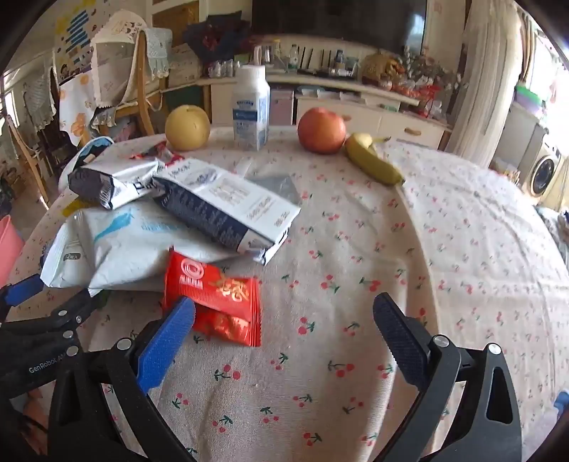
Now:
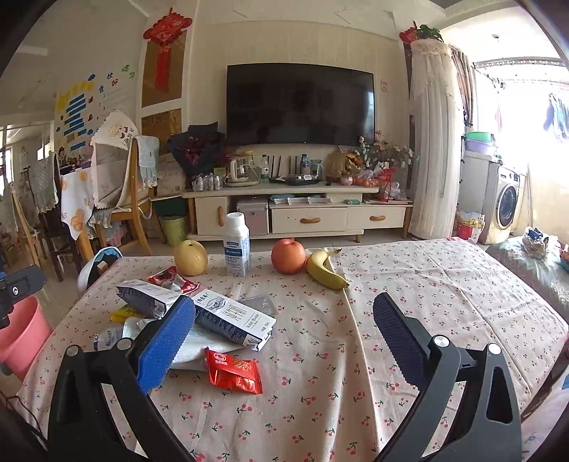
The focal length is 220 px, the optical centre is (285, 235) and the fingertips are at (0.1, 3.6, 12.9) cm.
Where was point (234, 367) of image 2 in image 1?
[216, 293]
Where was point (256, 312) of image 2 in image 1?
[268, 194]
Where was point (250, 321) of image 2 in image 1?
[256, 207]
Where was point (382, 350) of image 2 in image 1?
[449, 290]
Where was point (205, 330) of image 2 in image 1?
[176, 223]
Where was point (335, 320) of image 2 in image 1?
[387, 228]
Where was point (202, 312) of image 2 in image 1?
[173, 190]
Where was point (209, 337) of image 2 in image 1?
[181, 235]
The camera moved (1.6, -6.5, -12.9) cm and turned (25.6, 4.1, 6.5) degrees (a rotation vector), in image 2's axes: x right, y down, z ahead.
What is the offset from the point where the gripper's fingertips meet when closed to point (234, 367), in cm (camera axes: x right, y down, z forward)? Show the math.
In image 1: (216, 293)
Lens distortion: too large to triangulate
Depth ≈ 22.4 cm
Right of the camera ≈ -6.2 cm
Down from the camera ≈ 15.8 cm
From the fingertips = (right, down, depth) - fingertips = (-6.2, 15.8, 22.4) - (0.1, 3.6, 12.9) = (-6.3, 12.2, 9.5) cm
Between the fingers? no
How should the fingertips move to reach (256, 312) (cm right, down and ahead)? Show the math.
In image 1: (268, 194)
Lens distortion: too large to triangulate
Depth ≈ 31.5 cm
Right of the camera ≈ -4.4 cm
Down from the camera ≈ 11.7 cm
From the fingertips = (right, down, depth) - fingertips = (-4.4, 11.7, 31.5) - (0.1, 3.6, 12.9) = (-4.5, 8.1, 18.6) cm
Between the fingers? no
